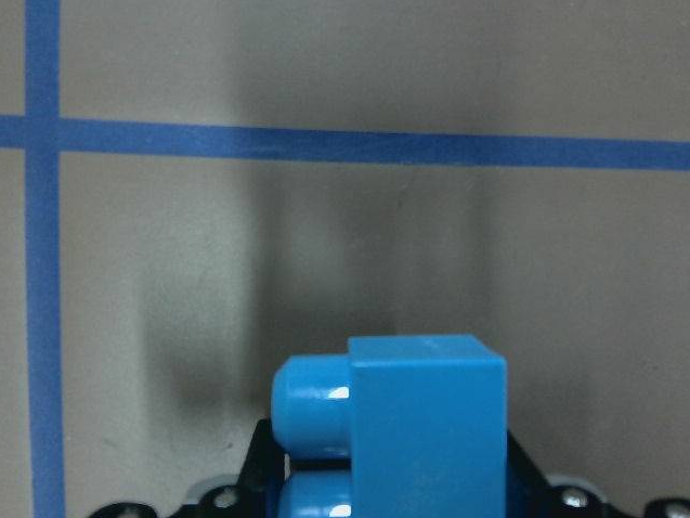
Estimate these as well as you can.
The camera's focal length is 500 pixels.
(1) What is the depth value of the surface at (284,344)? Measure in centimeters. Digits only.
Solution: 16.2
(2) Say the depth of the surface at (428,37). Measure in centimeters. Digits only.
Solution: 16.1
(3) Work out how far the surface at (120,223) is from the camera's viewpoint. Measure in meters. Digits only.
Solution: 0.156
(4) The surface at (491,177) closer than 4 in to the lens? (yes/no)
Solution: no
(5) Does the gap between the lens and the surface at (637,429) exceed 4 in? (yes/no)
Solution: yes
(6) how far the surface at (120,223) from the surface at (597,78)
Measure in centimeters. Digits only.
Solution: 16.2
